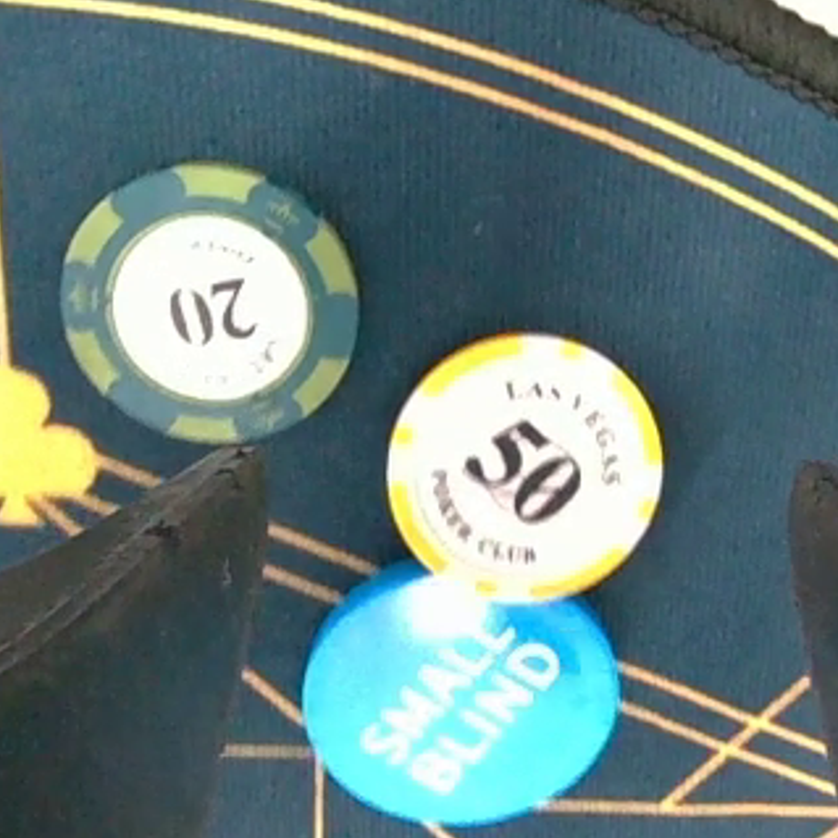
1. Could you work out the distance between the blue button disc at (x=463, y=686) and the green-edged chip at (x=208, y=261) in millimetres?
roughly 77 mm
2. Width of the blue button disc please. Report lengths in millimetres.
roughly 50 mm
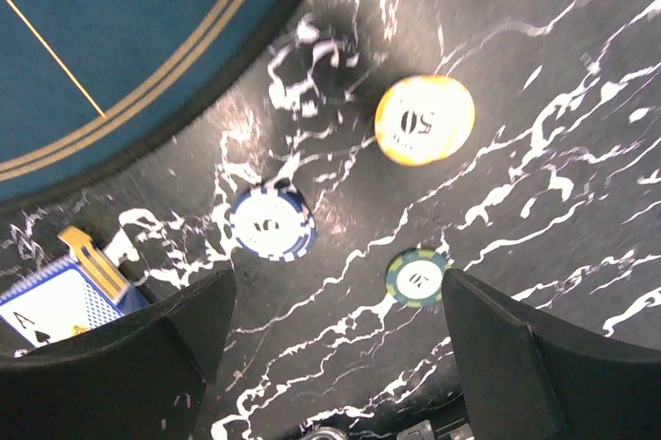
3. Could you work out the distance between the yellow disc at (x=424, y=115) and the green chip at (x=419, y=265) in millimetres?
roughly 88 mm
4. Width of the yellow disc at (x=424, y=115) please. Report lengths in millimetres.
roughly 48 mm
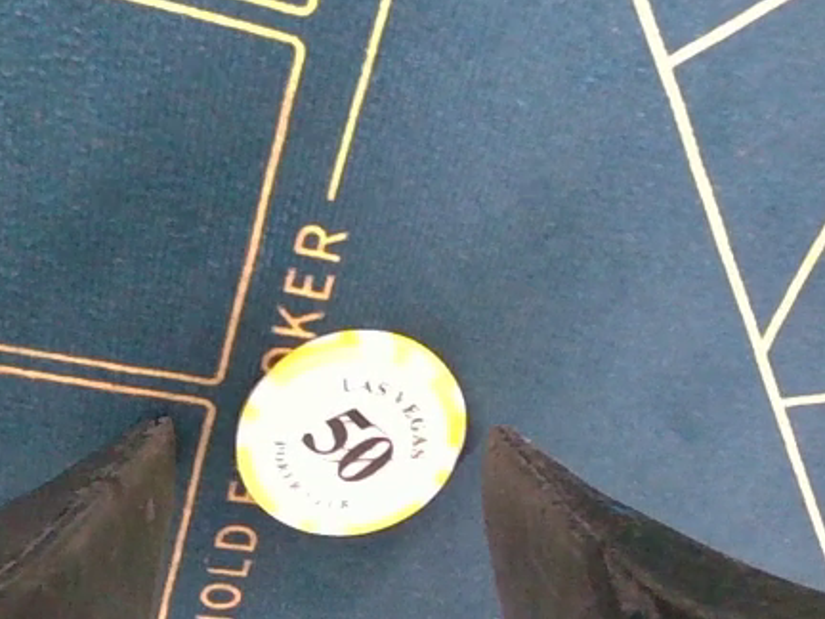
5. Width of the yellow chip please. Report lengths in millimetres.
roughly 41 mm
